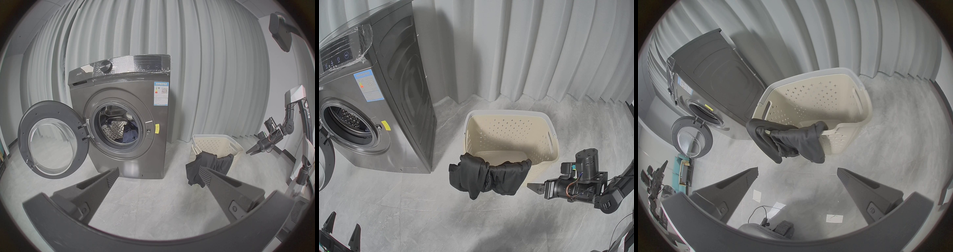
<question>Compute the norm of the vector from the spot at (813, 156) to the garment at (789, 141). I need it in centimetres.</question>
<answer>Roughly 11.2 cm in a straight line.</answer>
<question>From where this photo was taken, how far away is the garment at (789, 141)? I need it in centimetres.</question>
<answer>Estimated at 26.4 cm.</answer>
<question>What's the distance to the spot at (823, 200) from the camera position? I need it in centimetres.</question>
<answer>It's about 34.8 cm away.</answer>
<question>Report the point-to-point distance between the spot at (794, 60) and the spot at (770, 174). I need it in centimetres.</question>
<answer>Approximately 93.8 cm.</answer>
